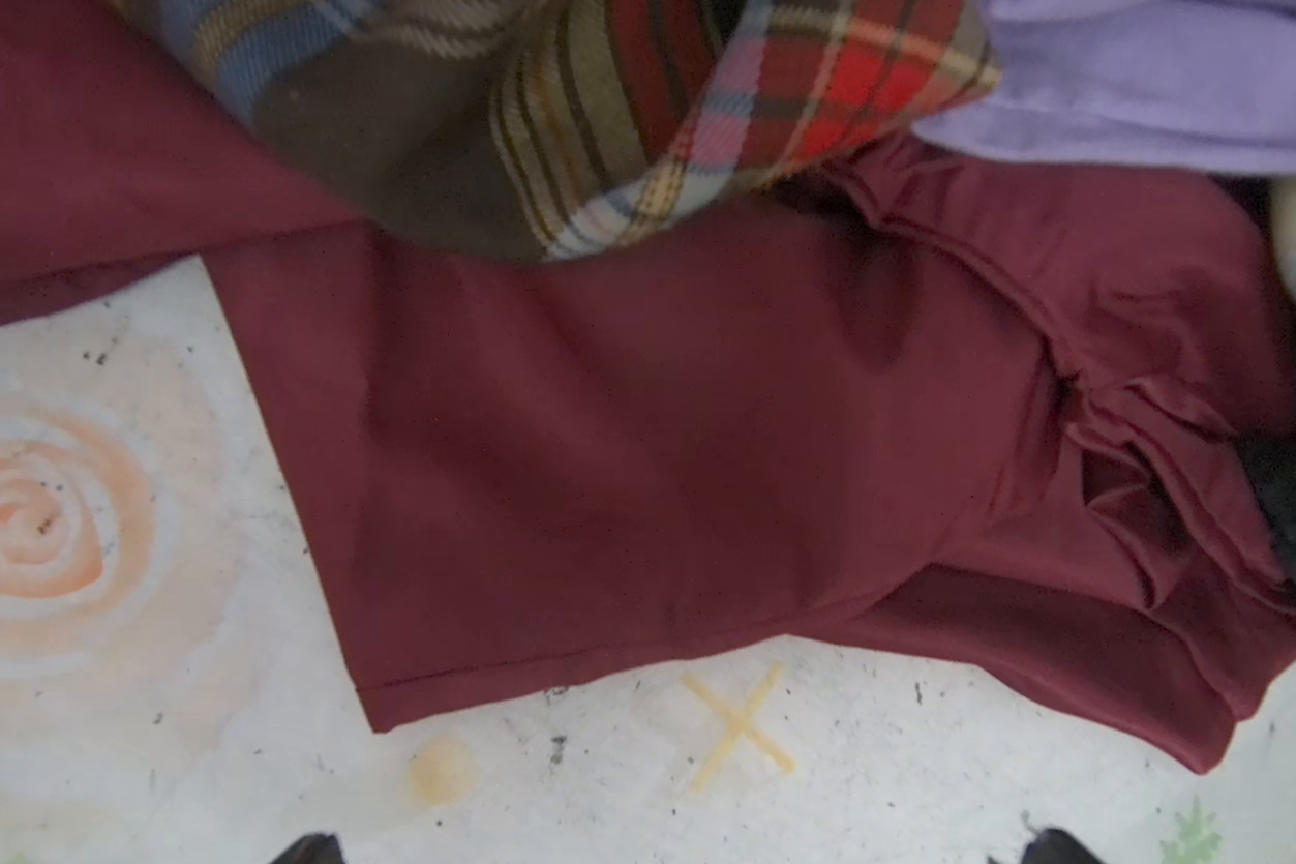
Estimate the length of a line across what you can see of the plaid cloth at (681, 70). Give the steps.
Actual size ≈ 11.8 cm
Edge pixels: (191, 70), (996, 70)
Size in pixels = 996 − 191 = 805 px
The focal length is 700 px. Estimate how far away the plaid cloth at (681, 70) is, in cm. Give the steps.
Depth = focal length × actual size ÷ size in pixels = 700 × 11.8 ÷ 805 = 10.3 cm
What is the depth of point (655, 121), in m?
0.114
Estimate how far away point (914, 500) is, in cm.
13.2
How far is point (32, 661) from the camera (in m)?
0.120
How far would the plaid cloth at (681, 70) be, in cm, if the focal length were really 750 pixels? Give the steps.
Depth = focal length × actual size ÷ size in pixels = 750 × 11.8 ÷ 805 = 11.0 cm
